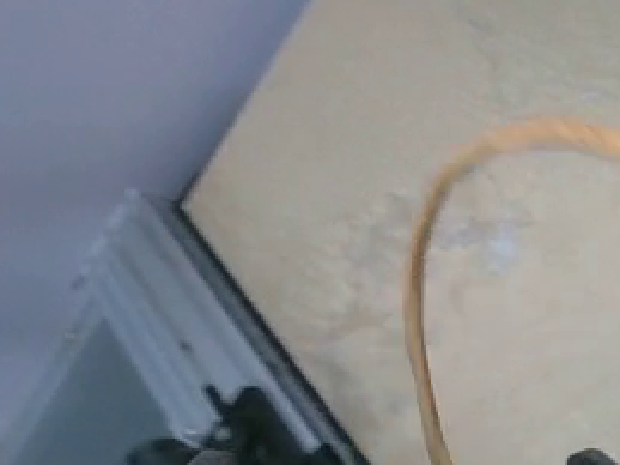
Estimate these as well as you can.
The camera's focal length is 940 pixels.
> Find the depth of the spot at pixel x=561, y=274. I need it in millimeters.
486 mm
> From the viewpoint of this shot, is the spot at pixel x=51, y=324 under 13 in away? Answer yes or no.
no
